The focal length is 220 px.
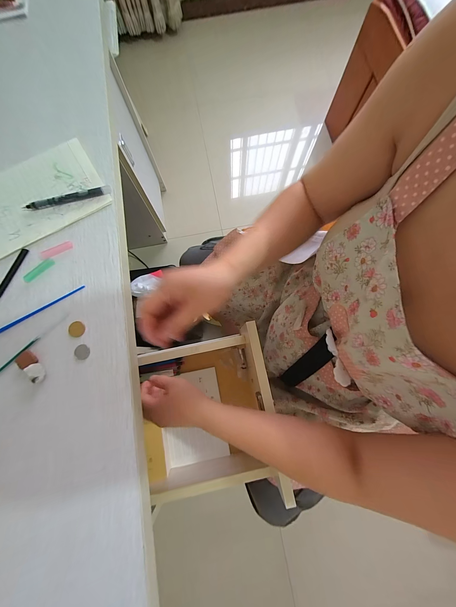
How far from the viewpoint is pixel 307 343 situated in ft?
1.247

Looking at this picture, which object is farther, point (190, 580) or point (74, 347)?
point (190, 580)

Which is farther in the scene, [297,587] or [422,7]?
[297,587]

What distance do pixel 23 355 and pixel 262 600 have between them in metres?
1.714

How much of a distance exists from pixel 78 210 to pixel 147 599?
46.2 centimetres

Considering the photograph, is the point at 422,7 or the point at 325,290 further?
the point at 422,7

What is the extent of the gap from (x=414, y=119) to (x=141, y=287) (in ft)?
1.781

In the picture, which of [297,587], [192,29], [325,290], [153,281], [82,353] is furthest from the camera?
[192,29]

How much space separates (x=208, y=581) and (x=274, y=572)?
20.22 inches

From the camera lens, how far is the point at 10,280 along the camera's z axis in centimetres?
29.8

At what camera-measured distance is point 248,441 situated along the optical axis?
0.290 meters

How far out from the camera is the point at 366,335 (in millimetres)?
221

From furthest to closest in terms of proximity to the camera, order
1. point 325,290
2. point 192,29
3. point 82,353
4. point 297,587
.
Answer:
point 192,29
point 297,587
point 325,290
point 82,353

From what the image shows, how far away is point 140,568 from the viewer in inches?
9.05

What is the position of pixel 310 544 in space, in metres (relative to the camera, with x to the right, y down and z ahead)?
(0.592, 1.725, 1.604)

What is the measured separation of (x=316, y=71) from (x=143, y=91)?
108.5 centimetres

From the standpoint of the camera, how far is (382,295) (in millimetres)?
201

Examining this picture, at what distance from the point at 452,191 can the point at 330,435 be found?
0.275 metres

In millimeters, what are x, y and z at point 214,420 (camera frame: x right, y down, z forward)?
(-18, 161, 307)

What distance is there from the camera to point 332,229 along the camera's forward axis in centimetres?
30.8

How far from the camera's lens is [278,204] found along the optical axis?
1.077ft

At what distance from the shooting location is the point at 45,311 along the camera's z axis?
28.8 centimetres

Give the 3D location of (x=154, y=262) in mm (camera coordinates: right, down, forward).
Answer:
(-377, -211, 1158)
